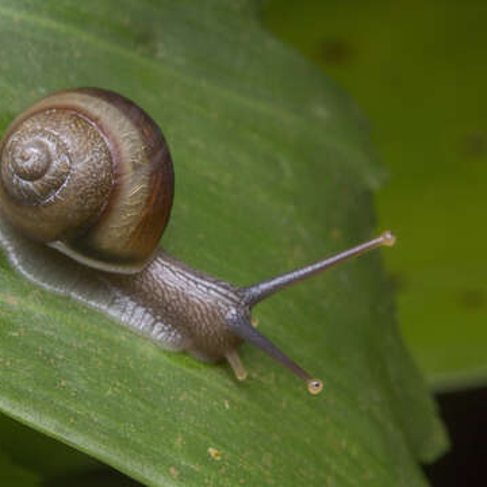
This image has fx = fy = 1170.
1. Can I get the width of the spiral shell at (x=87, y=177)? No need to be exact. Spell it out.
Two centimetres
